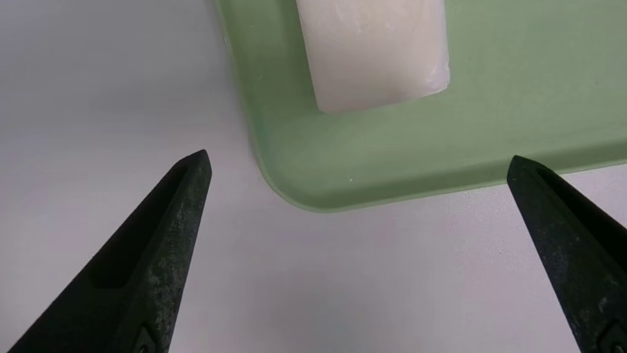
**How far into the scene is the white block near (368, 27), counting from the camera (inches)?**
6.5

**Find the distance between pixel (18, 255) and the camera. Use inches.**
10.0

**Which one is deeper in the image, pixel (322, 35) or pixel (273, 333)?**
pixel (273, 333)

